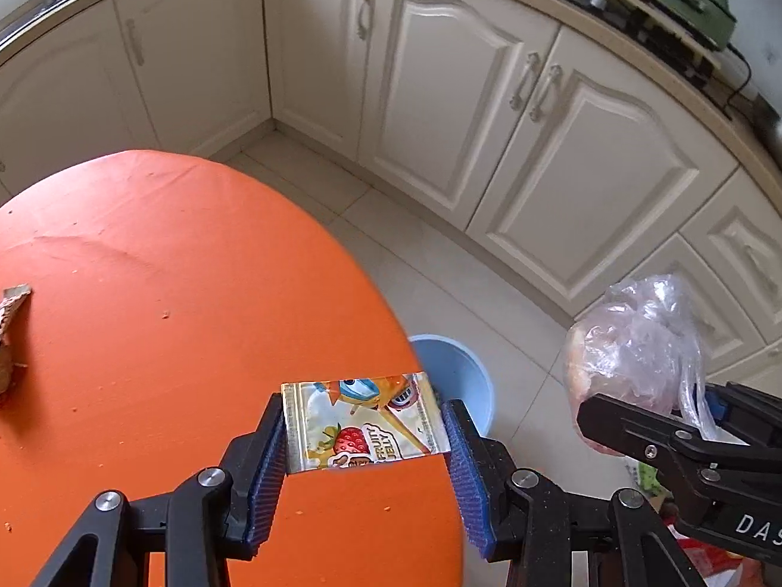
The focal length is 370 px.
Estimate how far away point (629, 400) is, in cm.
10.7
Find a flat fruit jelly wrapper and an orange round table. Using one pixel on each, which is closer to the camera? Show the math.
Flat fruit jelly wrapper: at (361, 424), depth ≈ 10.9 cm
Orange round table: at (156, 283), depth ≈ 23.2 cm
Comparison: 10.9 < 23.2
Answer: flat fruit jelly wrapper
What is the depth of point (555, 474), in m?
0.88
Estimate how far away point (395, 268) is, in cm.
110.6
